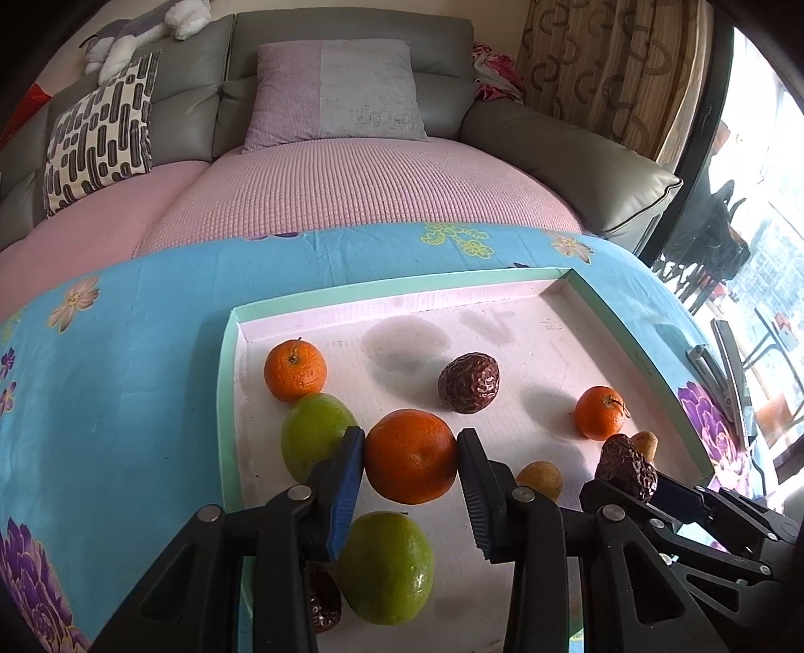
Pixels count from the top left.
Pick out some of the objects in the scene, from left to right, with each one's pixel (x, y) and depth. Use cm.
1. green jujube fruit: [315, 427]; 12.2 cm
2. white shallow box: [385, 346]; 19.7 cm
3. green jujube fruit: [385, 564]; 8.9 cm

